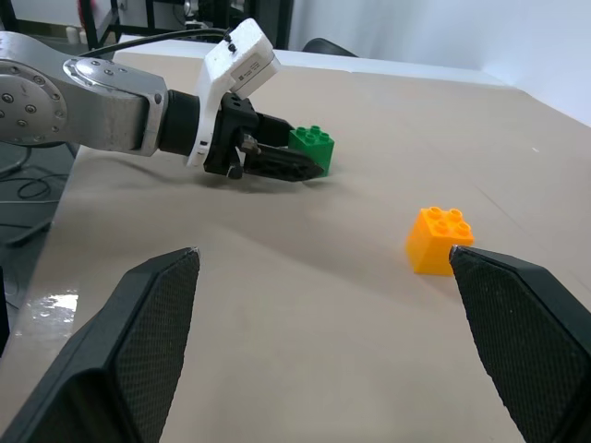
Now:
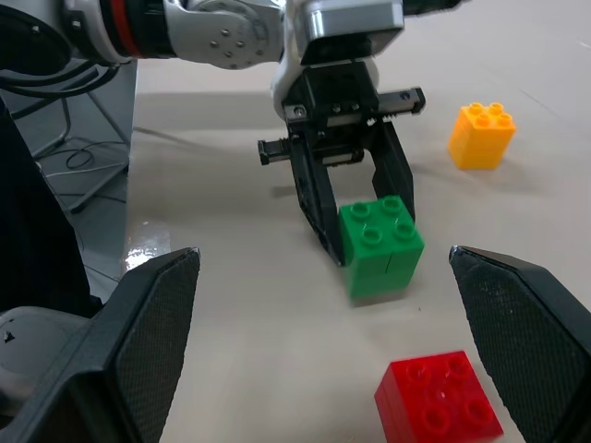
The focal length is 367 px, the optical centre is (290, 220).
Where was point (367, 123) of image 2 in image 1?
moved
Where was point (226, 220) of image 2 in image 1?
hidden
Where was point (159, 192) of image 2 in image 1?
[80, 271]
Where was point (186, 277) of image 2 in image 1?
on the gripper
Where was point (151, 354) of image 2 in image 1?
on the gripper
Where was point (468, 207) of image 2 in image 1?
[422, 320]
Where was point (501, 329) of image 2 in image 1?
on the gripper
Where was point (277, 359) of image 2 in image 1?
out of view
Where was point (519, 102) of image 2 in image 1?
[478, 203]
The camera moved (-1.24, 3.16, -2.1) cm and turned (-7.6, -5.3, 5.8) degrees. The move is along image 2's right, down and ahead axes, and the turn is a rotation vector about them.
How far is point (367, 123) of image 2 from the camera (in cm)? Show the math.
Same point in image 1: it moved, so can't triangulate
Depth ~ 21.8 cm
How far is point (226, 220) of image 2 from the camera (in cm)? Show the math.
Same point in image 1: hidden, so can't triangulate
Depth ~ 23.0 cm
